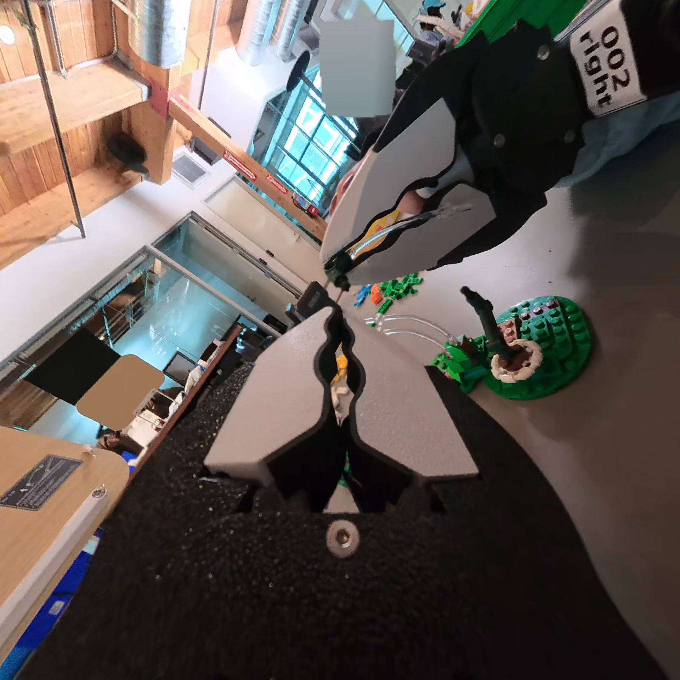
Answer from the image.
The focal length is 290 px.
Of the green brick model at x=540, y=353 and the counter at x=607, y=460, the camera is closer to the counter.
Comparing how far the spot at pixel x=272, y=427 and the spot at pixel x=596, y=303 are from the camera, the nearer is the spot at pixel x=272, y=427.
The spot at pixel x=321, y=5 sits 487 centimetres from the camera.
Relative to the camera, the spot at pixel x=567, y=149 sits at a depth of 15 centimetres.
